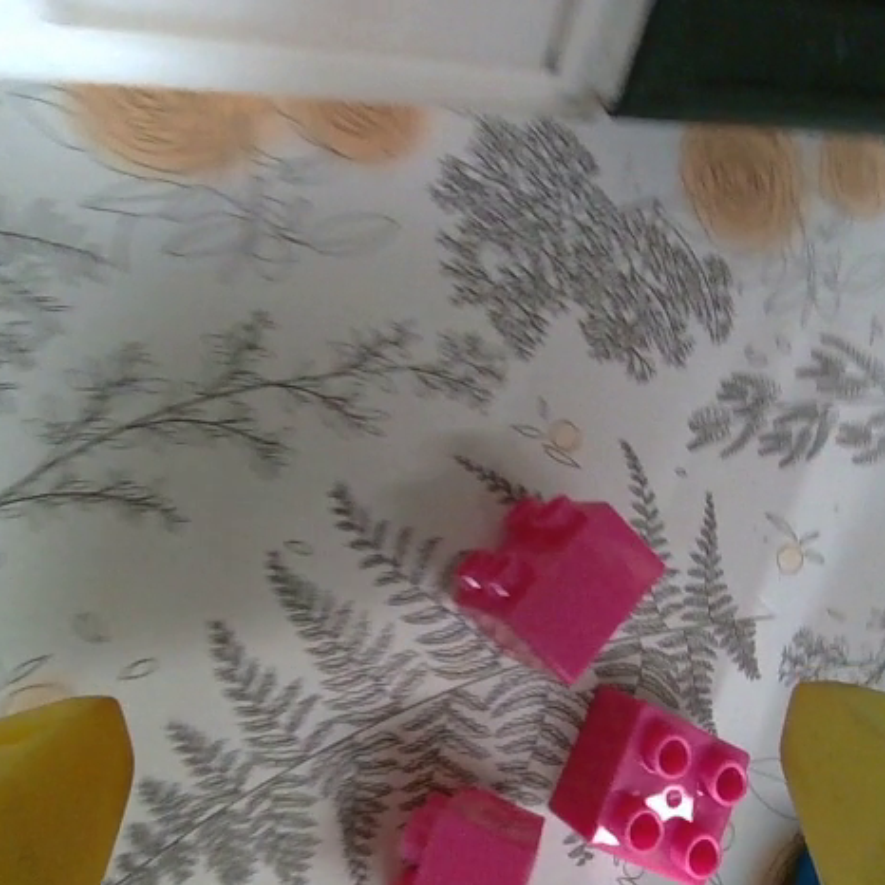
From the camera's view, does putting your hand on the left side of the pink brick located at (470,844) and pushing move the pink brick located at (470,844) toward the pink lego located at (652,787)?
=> yes
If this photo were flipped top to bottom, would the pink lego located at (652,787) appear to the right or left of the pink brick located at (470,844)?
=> right
